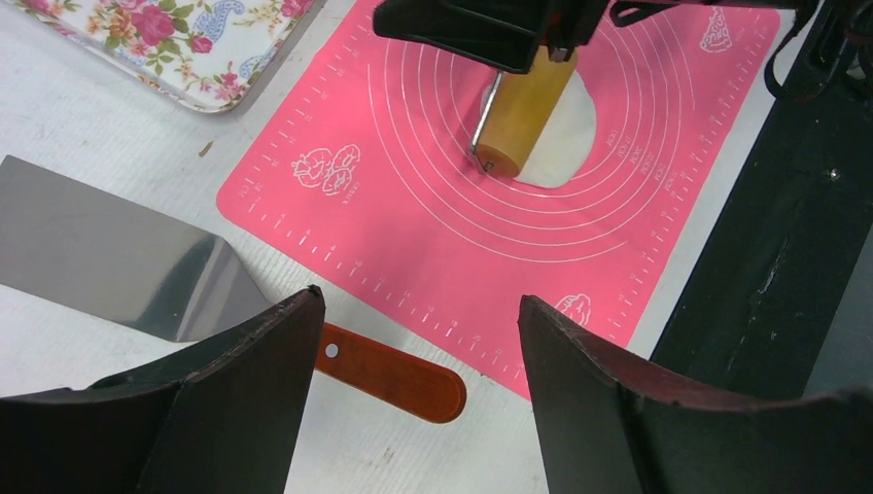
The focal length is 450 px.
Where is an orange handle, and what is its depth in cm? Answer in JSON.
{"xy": [398, 378], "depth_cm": 21.4}
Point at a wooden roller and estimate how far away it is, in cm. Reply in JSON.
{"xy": [517, 115], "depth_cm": 28.5}
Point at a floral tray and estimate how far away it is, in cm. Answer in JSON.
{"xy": [198, 45], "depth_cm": 28.8}
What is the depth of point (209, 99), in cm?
28.7
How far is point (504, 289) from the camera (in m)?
0.318
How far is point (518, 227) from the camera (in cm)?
32.4
